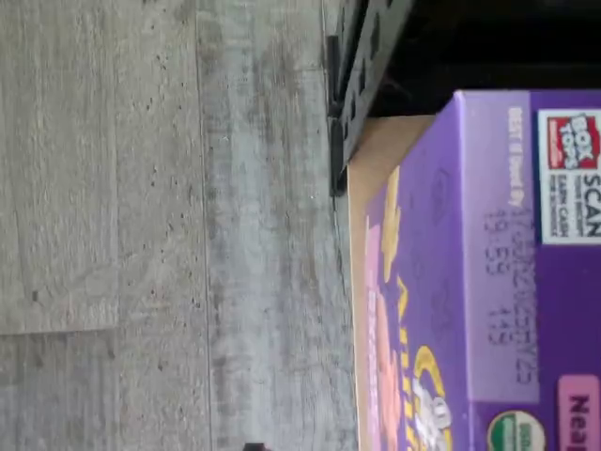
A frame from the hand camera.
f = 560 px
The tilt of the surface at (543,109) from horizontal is 7 deg.
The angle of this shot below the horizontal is 84 deg.
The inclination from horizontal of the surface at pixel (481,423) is 23 deg.
